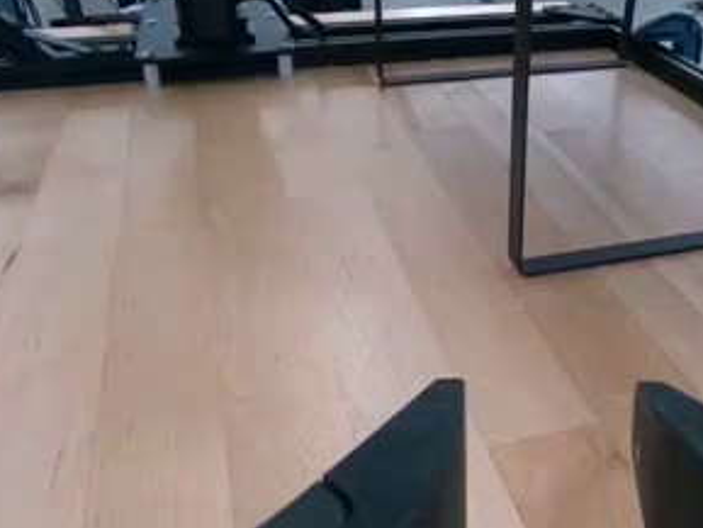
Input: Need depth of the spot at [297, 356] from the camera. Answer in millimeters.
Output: About 351 mm.
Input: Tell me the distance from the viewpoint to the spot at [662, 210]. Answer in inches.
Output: About 17.7 in.
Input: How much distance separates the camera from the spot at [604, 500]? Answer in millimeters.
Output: About 265 mm.
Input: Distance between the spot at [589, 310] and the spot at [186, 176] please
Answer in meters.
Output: About 0.274 m.
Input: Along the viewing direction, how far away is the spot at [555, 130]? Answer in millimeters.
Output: About 561 mm.
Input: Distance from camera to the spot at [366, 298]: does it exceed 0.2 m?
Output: Yes.
